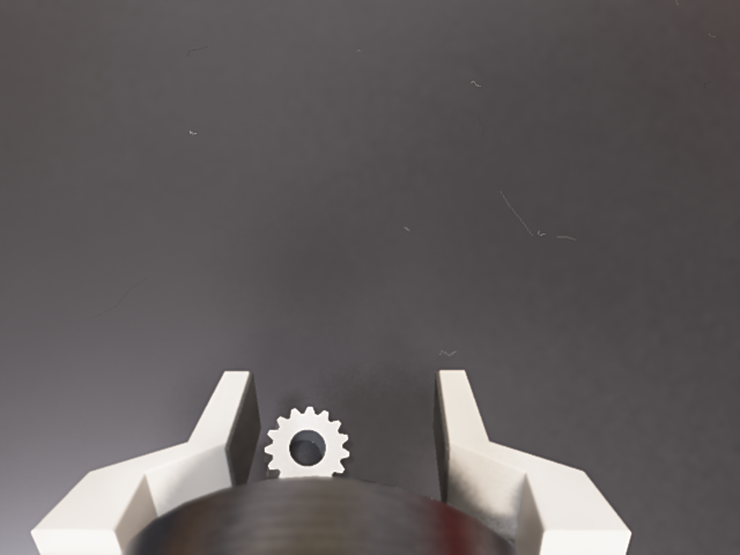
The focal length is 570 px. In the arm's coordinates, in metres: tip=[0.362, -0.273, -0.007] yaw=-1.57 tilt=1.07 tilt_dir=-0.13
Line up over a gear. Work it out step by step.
Gear: at (305, 431)
Where the gripper would land, going straight down: (313, 470)
Error right in the picture ≈ -0.003 m
Error up in the picture ≈ 0.014 m
Picture right, in the arm's axes = (cos(yaw), sin(yaw)) = (cos(-1.57), sin(-1.57)) = (0.001, -1.000)
Picture up, in the arm's axes = (-sin(yaw), cos(yaw)) = (1.000, 0.001)
Move = error right · picture right + error up · picture up = -0.003 · (0.001, -1.000) + 0.014 · (1.000, 0.001) = (0.014, 0.003) m
Target = tip + move = (0.362, -0.273) + (0.014, 0.003) = (0.376, -0.270) m
Distance to move = √(0.014² + 0.003²) = 0.014 m
Lined up already (within 0.02 m)? 0.014 < 0.02, so yes
